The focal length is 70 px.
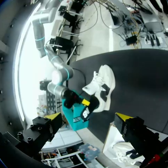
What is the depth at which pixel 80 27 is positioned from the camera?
2435 millimetres

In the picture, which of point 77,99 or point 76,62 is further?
point 76,62

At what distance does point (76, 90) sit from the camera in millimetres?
881

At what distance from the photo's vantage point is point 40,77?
2769 millimetres

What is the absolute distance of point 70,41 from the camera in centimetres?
219.6

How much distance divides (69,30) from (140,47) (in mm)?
3636

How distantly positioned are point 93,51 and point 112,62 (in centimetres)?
151.8

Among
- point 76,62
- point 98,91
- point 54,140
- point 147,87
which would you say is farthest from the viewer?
point 54,140

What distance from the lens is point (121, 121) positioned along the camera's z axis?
0.264ft

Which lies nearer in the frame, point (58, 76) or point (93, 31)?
point (58, 76)

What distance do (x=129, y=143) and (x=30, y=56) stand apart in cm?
370.1

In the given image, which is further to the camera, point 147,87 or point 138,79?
point 138,79

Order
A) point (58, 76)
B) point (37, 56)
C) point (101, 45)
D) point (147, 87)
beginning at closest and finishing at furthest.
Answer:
point (147, 87)
point (58, 76)
point (101, 45)
point (37, 56)

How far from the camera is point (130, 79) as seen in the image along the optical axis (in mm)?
313

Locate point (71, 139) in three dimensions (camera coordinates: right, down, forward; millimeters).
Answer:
(-595, 2350, 2497)

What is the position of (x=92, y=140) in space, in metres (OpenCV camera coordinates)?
(0.254, 1.818, 1.861)

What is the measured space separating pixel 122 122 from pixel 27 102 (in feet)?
12.372

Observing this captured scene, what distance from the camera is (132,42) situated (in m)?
0.768

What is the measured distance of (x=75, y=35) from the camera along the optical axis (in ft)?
8.529

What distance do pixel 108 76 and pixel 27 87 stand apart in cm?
340.3

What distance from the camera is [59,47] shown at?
2.030 m

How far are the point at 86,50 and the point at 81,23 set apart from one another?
170.5 centimetres

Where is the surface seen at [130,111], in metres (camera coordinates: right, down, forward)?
(0.237, 0.142, 0.304)
